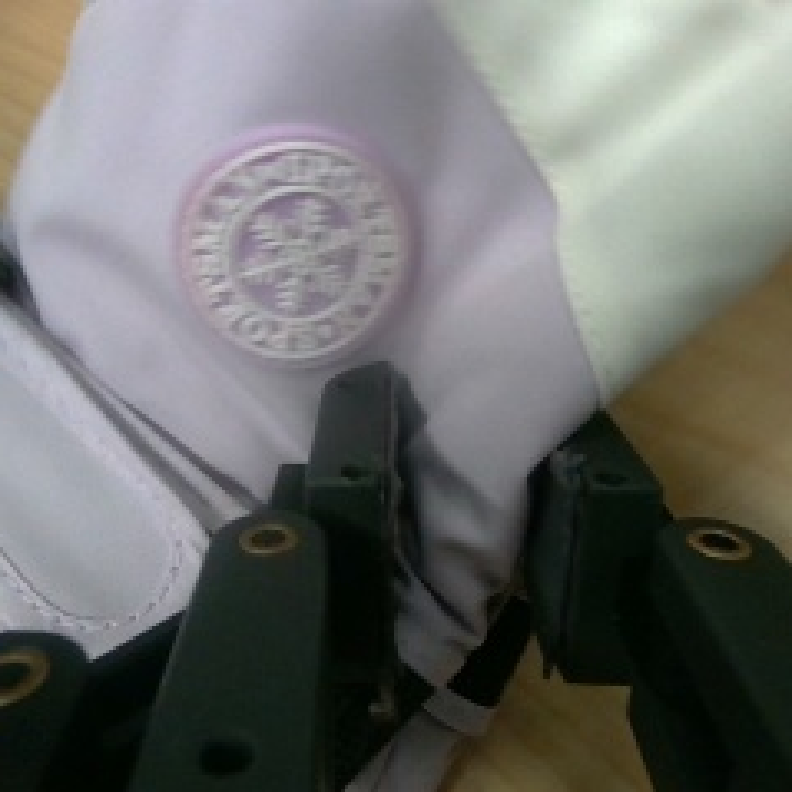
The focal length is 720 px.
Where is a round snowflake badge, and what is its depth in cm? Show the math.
Location: (293, 250)
Edge pixels: (196, 307), (392, 195)
Apparent size = sqrt((392 - 196)**2 + (307 - 195)**2) = 226 px
True size ~ 2.7 cm
Distance from the camera = focal length * true size / apparent size = 720 * 2.7 / 226 = 8.6 cm
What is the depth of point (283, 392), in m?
0.09
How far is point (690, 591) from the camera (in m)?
0.06
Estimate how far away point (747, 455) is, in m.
0.12
